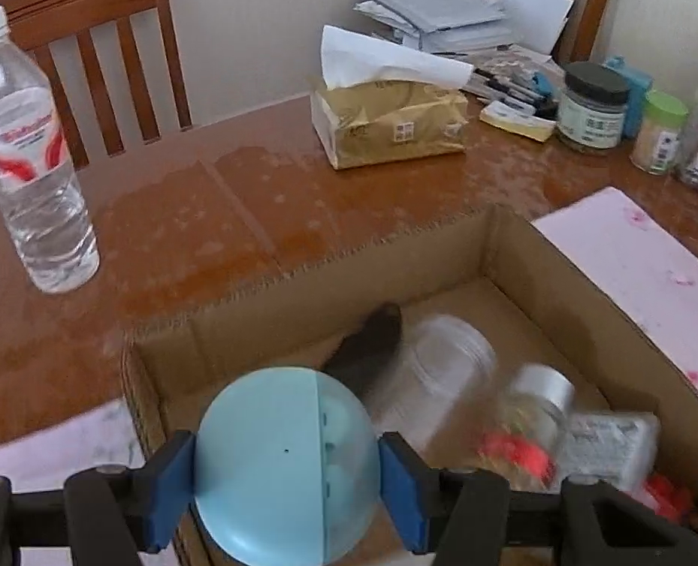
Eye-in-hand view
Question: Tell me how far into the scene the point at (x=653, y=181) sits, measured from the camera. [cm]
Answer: The camera is separated from the point at (x=653, y=181) by 51.0 cm.

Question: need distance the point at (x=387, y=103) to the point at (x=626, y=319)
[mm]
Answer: The Euclidean distance from the point at (x=387, y=103) to the point at (x=626, y=319) measures 295 mm.

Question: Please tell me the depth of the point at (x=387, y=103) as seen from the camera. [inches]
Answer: Seen from the camera, the point at (x=387, y=103) lies at a depth of 19.0 in.

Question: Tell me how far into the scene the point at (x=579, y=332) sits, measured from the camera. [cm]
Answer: Seen from the camera, the point at (x=579, y=332) lies at a depth of 31.9 cm.

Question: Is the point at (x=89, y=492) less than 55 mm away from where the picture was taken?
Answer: No

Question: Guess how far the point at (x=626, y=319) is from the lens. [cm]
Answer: Looking through the camera, the point at (x=626, y=319) is about 28.0 cm away.

